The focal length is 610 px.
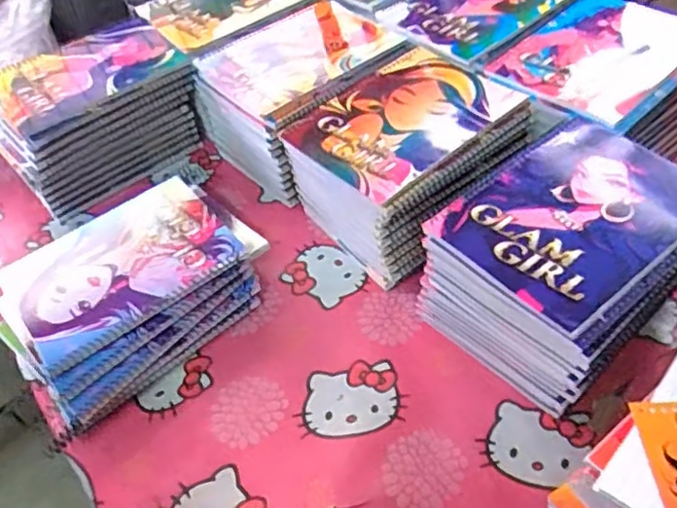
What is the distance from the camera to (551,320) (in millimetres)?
435

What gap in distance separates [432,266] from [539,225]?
0.09 metres

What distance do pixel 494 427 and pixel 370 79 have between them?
363 mm

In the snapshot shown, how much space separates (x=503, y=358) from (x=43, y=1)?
729 millimetres

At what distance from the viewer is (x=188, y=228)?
1.994 feet

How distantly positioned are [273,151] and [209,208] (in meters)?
0.09

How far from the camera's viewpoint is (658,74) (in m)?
0.60

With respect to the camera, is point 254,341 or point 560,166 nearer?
point 560,166

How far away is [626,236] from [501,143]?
0.544 ft

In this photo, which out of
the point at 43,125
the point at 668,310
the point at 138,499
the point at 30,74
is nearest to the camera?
the point at 138,499

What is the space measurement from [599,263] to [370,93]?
0.943 ft

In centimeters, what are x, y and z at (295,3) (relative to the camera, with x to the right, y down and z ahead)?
(-5.4, -31.3, 76.7)

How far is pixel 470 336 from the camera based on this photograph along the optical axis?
52.6 centimetres

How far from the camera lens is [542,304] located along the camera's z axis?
441mm

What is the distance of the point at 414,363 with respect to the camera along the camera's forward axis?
21.65 inches

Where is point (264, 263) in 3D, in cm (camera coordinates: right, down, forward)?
(-7.8, 1.0, 64.2)

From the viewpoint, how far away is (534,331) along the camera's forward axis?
17.95 inches

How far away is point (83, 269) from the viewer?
58.2cm

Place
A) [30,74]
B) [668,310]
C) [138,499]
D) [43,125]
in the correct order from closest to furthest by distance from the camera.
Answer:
[138,499] → [668,310] → [43,125] → [30,74]

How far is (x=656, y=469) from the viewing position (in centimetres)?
35.6

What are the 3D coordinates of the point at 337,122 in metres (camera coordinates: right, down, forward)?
(-0.001, -0.130, 0.604)

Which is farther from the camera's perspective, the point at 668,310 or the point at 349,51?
the point at 349,51

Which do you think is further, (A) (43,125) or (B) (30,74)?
(B) (30,74)
